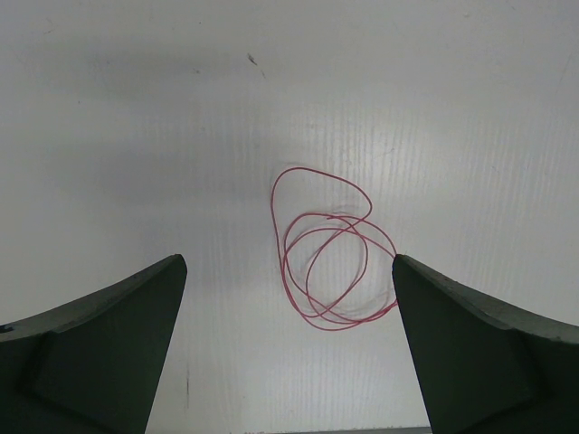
Which of the spot at pixel [139, 354] and the spot at pixel [533, 80] is at the greater distance from the camera? Reply in plain English. The spot at pixel [533, 80] sits farther back.
If I'm looking through this camera, how far away is the spot at pixel [261, 221] in cm? Reply in plain English. Approximately 23.4 cm.
Would you say the spot at pixel [228, 341] is behind the spot at pixel [219, 33], depth-wise, from the camera's view? (Y/N) Y
Let me know the depth of the spot at pixel [153, 243]. Measure in cm. Reply in plain English. Estimated at 23.4 cm.
What's the 3D distance the spot at pixel [228, 341] to the spot at pixel [153, 243] in cm? Reply in plain English. It's about 8.9 cm.
what depth is the spot at pixel [264, 181] at
Measure in cm. Reply in plain English. I'd say 22.8 cm.
What's the 3D distance the spot at pixel [533, 80] to the spot at pixel [261, 221] in cm? Reply in plain English. Roughly 20.2 cm.
How far apart, point to point, are the spot at pixel [264, 181] and the spot at pixel [219, 33] in cm? Reply in plain English. The distance is about 9.1 cm.
